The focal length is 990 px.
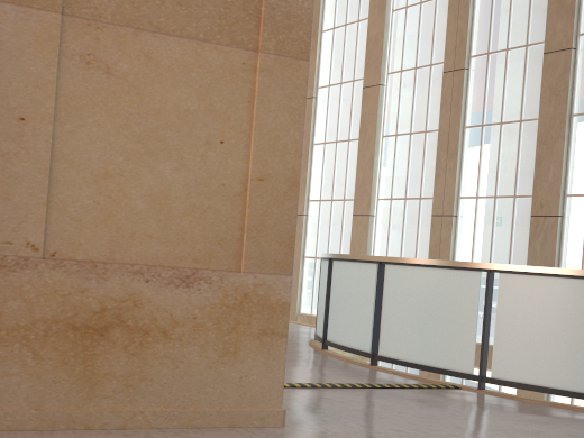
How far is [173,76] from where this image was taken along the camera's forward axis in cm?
893

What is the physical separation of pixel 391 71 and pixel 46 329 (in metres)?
19.6

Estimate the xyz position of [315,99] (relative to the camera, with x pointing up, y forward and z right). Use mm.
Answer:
(3539, 29721, 670)

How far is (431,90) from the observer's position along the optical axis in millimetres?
25201

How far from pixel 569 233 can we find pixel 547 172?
1.41 meters

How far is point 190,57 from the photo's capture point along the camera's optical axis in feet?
29.6

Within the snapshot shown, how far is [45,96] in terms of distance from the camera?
8.29 meters

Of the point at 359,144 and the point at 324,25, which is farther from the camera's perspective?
the point at 324,25

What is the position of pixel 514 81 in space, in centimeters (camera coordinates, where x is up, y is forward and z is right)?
(307, 2271, 498)

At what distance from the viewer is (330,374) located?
14.3 meters

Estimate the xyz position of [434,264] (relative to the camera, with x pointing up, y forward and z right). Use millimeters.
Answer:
(-668, 14605, 2066)

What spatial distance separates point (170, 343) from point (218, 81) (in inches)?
95.8

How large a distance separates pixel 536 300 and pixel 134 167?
6.64 m

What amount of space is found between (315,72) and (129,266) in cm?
2168

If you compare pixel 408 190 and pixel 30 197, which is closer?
pixel 30 197

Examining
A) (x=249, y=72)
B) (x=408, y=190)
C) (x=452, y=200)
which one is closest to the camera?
(x=249, y=72)

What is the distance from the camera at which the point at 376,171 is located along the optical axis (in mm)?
26813

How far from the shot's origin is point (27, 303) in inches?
323

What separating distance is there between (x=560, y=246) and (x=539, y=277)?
8.12 m

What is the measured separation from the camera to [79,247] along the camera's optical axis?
8.47 metres

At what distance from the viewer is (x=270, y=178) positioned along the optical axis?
9.42 m

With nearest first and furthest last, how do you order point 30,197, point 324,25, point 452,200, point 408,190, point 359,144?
point 30,197 < point 452,200 < point 408,190 < point 359,144 < point 324,25

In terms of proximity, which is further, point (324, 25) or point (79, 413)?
point (324, 25)
